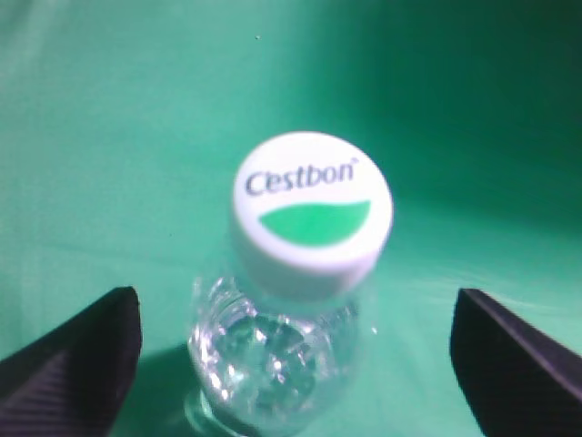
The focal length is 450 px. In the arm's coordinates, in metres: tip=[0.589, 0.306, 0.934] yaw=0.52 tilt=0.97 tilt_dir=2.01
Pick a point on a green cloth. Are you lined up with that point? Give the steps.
Green cloth: at (110, 137)
Where the gripper would land if lowered straight down: (299, 321)
Gap right in the image ≈ -0.116 m
Gap up in the image ≈ 0.172 m
Image right, in the arm's axes = (cos(yaw), sin(yaw)) = (cos(0.52), sin(0.52)) = (0.868, 0.497)
Image up, in the arm's axes = (-sin(yaw), cos(yaw)) = (-0.497, 0.868)
Move = gap right × image right + gap up × image up = -0.116 × (0.868, 0.497) + 0.172 × (-0.497, 0.868) = (-0.186, 0.092) m
Target = tip + move = (0.589, 0.306) + (-0.186, 0.092) = (0.403, 0.398) m
Distance to move = √((-0.186)² + 0.092²) = 0.208 m
Lined up (within 0.02 m)? 0.208 ≥ 0.02, so no
